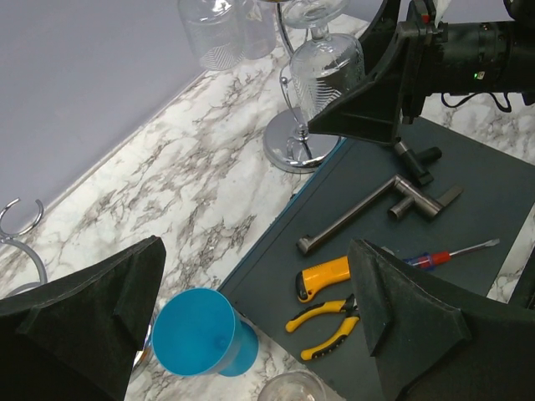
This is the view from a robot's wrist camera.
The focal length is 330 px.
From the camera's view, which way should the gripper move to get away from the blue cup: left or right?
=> Right
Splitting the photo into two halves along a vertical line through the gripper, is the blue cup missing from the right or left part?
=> Right
